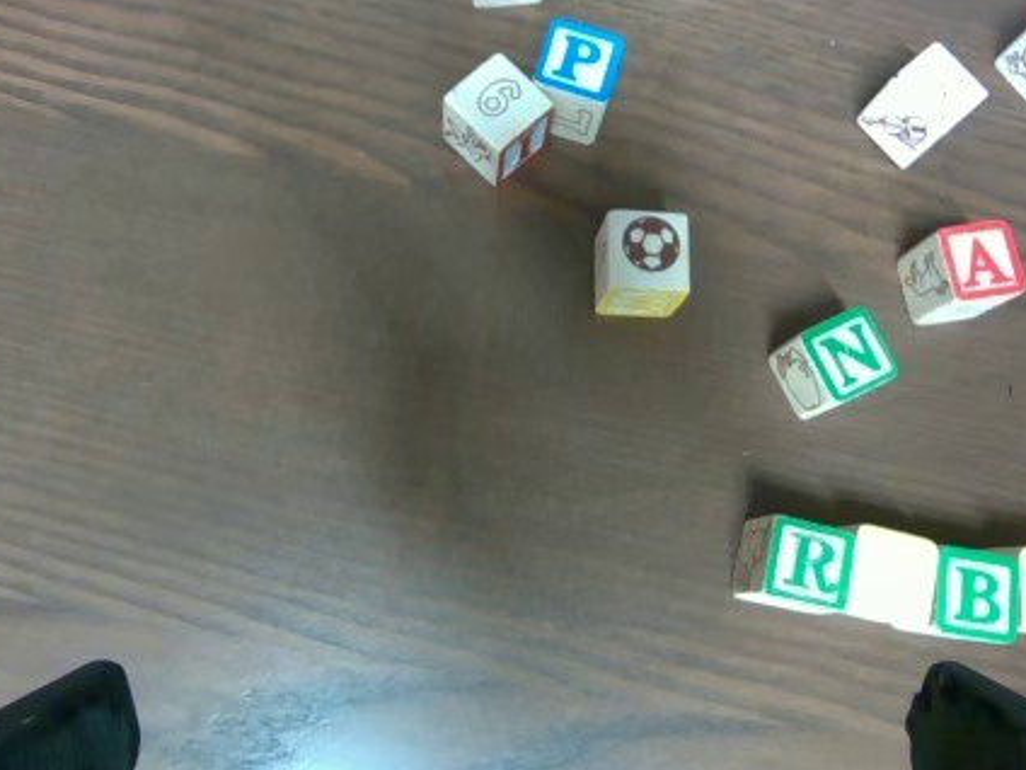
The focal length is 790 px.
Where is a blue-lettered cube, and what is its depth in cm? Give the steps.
Pixel: (584, 47)
Opposite edges: (538, 68), (612, 93)
Size in pixels = √((612 − 538)² + (93 − 68)²) = 78 px
Physical size ≈ 2.9 cm
Distance from the camera = focal length × physical size / size in pixels = 790 × 2.9 / 78 = 29.4 cm
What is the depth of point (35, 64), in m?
0.310
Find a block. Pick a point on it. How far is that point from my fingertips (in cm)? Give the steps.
Where the fingertips would meet: at (508, 710), depth ≈ 9.5 cm
Block: at (497, 112), depth ≈ 28.8 cm
Ahead = object depth − fingertip depth = 28.8 − 9.5 = 19.3 cm
Right of the fingertips ≈ -0.6 cm
Down from the fingertips ≈ -15.1 cm
Straight-line distance = √(ahead² + right² + down²) = √(19.3² + (-0.6)² + (-15.1)²) = 24.5 cm
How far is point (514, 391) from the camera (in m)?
0.301
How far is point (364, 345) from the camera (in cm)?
29.9
